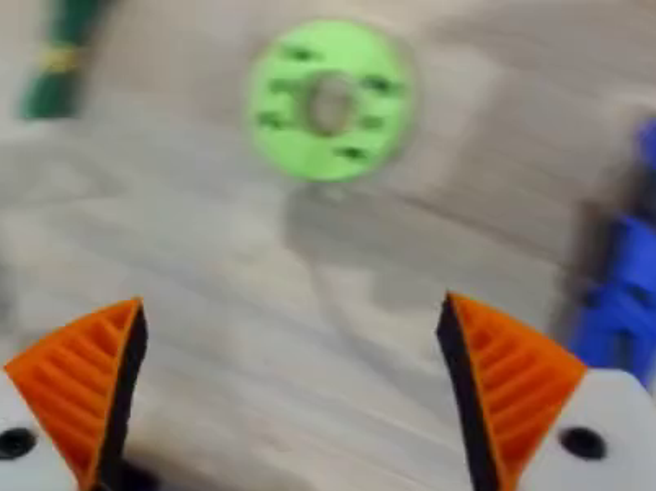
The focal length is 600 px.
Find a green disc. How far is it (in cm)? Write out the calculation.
Location: (330, 48)
Edge pixels: (250, 93), (411, 109)
Span in pixels = √((411 − 250)² + (109 − 93)²) = 162 px
Real span ≈ 9.2 cm
Depth = focal length × real span / span in pixels = 600 × 9.2 / 162 = 34.1 cm
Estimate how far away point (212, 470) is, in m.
0.46
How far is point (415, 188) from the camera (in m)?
0.36
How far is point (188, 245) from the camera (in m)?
0.41
